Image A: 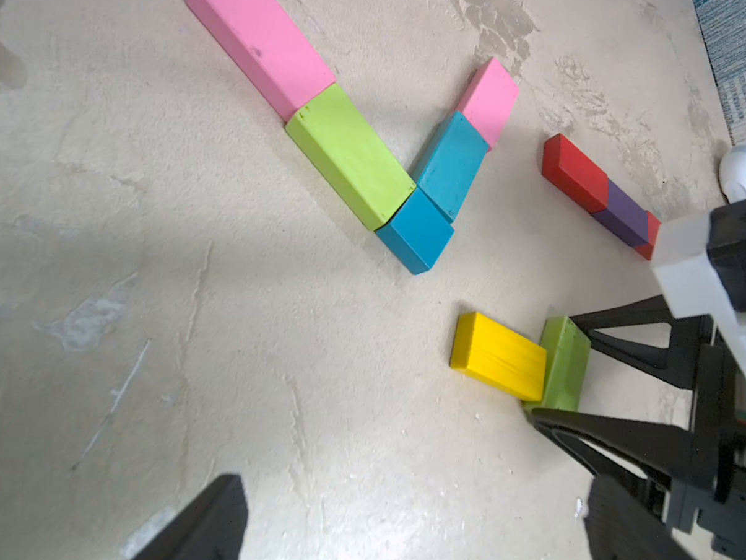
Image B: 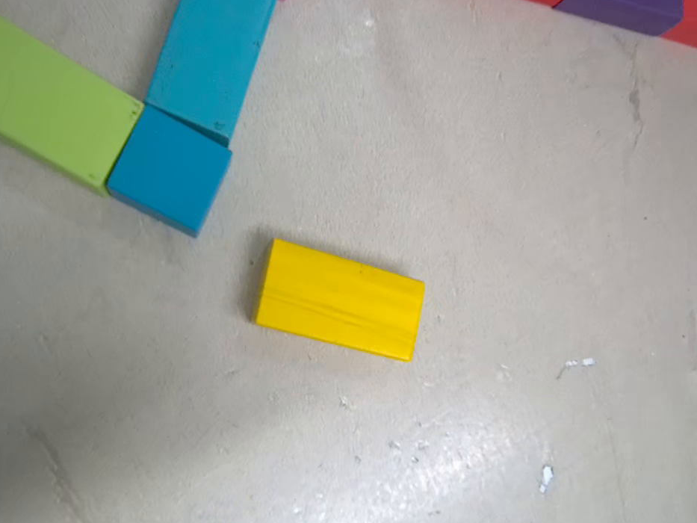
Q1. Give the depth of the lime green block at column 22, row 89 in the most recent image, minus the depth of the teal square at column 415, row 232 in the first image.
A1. -5.3 cm

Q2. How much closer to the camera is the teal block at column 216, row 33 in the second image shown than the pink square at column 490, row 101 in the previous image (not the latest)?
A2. 9.3 cm

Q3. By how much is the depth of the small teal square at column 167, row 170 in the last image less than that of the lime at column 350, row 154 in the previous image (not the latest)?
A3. 2.7 cm

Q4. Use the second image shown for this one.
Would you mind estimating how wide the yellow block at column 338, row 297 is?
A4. Around 2.9 cm

